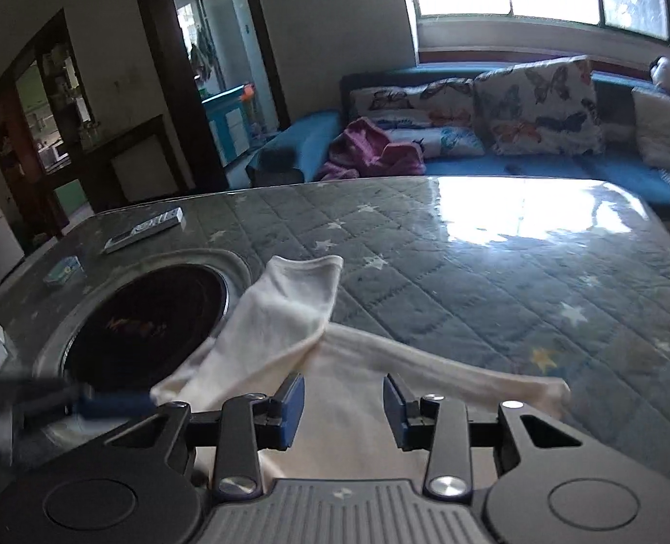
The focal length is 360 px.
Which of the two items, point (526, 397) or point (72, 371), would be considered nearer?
point (526, 397)

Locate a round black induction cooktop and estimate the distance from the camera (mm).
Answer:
(144, 327), 371 mm

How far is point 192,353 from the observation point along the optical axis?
319 mm

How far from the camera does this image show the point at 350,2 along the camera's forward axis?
153.8cm

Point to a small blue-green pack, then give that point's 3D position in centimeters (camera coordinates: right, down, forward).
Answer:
[65, 269], at (-49.8, -1.3, 52.9)

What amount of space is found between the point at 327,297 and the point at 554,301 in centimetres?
20.9

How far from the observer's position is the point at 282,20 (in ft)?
5.478

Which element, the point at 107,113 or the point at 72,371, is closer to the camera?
the point at 72,371

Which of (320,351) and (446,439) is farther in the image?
(320,351)

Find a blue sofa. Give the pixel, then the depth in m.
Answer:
(560, 165), 1.272 m

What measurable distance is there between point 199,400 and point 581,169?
1.598m

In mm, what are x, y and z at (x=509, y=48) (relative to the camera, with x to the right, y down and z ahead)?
(1091, -1444, 1771)

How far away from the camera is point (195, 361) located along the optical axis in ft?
0.962

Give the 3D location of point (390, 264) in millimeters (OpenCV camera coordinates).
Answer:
(56, -7, 363)

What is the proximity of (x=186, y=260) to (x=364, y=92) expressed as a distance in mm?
1527

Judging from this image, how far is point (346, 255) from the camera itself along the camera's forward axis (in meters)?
0.393

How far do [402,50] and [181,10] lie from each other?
282.9 cm

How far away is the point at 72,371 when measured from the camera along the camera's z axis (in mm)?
332

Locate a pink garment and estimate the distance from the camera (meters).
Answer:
(371, 155), 1.400 meters

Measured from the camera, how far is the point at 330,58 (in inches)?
69.39

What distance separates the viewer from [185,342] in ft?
1.098

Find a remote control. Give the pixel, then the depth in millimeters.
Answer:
(148,228), 569 millimeters

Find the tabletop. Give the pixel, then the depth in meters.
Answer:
[488, 269], 0.326 meters
